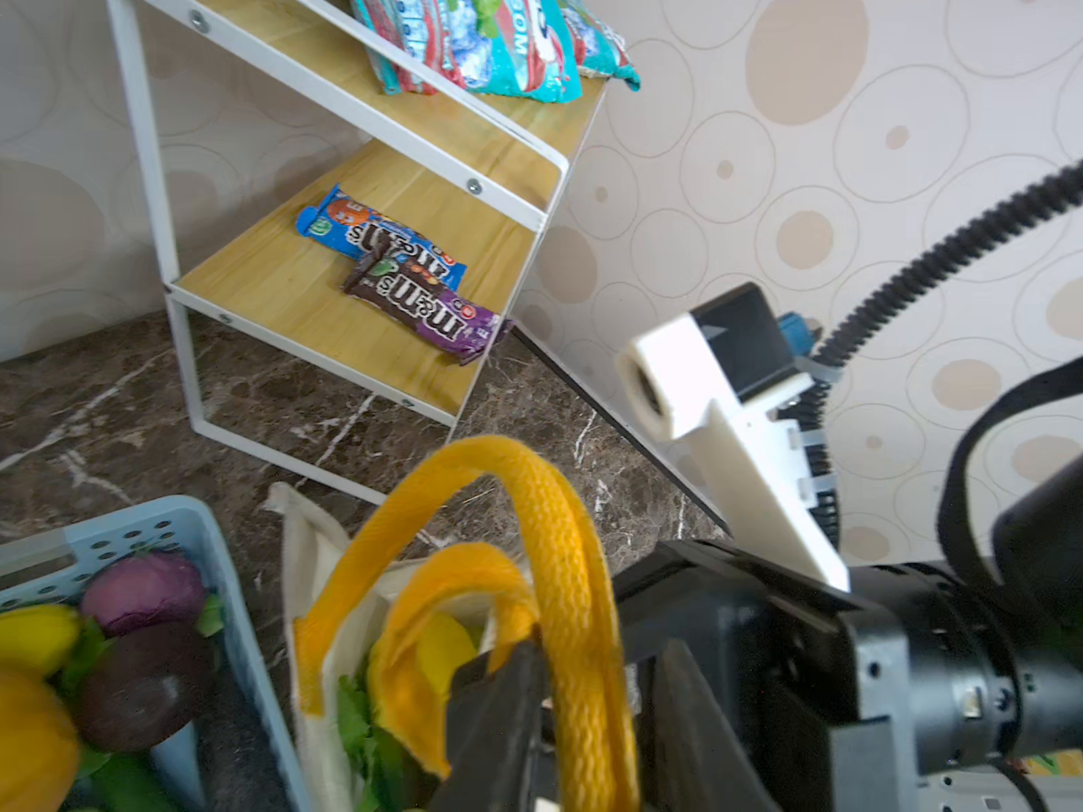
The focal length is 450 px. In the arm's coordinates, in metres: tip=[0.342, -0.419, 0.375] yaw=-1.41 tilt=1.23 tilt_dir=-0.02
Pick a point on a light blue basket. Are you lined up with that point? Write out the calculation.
Light blue basket: at (172, 522)
Spot straight below the gripper: (593, 669)
Gap right in the picture ≈ -0.177 m
Gap up in the picture ≈ 0.129 m
Picture right, in the arm's axes = (cos(yaw), sin(yaw)) = (cos(-1.41), sin(-1.41)) = (0.160, -0.987)
Picture up, in the arm's axes = (-sin(yaw), cos(yaw)) = (0.987, 0.160)
Move = gap right × picture right + gap up × picture up = -0.177 × (0.160, -0.987) + 0.129 × (0.987, 0.160) = (0.099, 0.195) m
Target = tip + move = (0.342, -0.419) + (0.099, 0.195) = (0.441, -0.224) m
Distance to move = √(0.099² + 0.195²) = 0.219 m
Lined up (within 0.02 m)? 0.219 ≥ 0.02, so no
